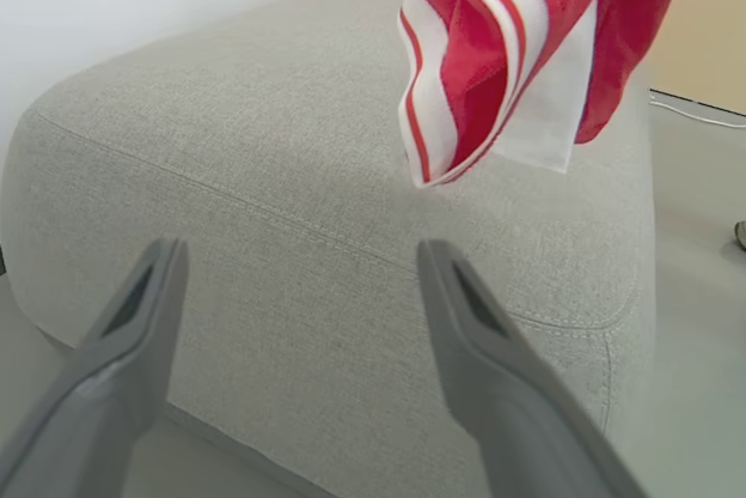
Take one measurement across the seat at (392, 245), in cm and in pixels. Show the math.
Real span ≈ 52.4 cm
Endpoints: (71, 76), (646, 379)
Apparent span = √((646 - 71)² + (379 - 76)²) = 650 px
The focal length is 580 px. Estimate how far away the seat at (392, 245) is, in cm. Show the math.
Distance from the camera = focal length · real span / apparent span = 580 · 52.4 / 650 = 46.8 cm
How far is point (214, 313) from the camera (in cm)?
44.4
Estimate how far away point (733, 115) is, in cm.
182.0
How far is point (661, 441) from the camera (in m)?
0.708
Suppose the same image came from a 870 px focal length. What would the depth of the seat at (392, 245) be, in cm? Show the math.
Distance from the camera = focal length · real span / apparent span = 870 · 52.4 / 650 = 70.1 cm
